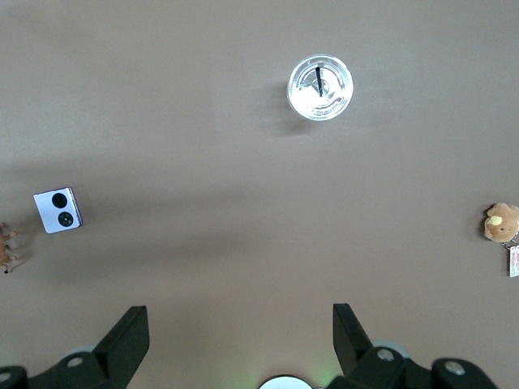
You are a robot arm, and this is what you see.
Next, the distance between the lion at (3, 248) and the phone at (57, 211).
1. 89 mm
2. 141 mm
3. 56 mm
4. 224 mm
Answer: 2. 141 mm
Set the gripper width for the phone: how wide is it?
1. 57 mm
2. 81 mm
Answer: 2. 81 mm
